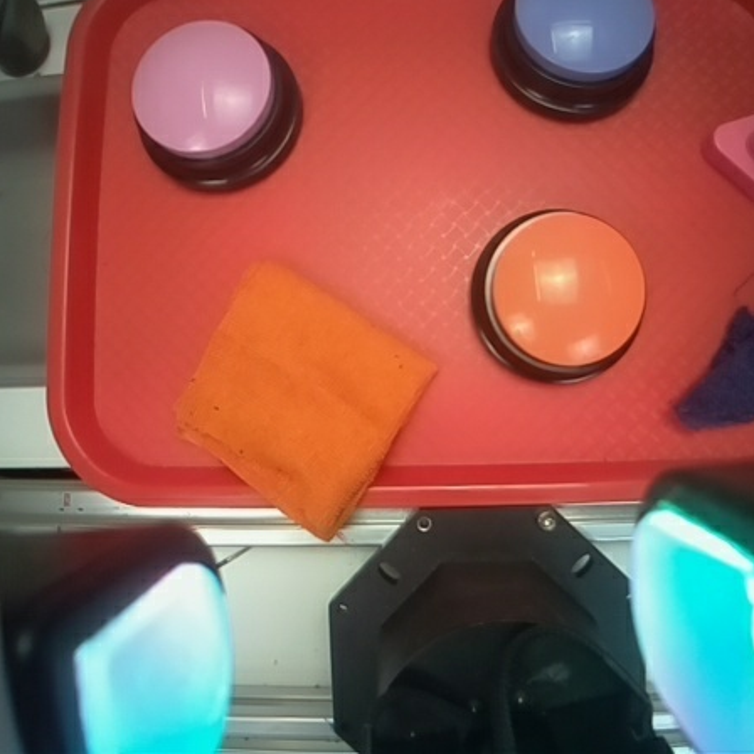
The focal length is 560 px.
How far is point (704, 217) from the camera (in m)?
0.293
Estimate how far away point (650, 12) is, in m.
0.266
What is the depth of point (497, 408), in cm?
28.5
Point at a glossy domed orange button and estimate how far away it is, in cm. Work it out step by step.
Position in the image: (566, 293)
Edges: (538, 377), (585, 216)
Span in the image = √((585 − 538)² + (377 − 216)²) = 168 px
Real span ≈ 7.9 cm
Depth = focal length × real span / span in the image = 560 × 7.9 / 168 = 26.3 cm
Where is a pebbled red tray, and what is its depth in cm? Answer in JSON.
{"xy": [414, 148], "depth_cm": 29.1}
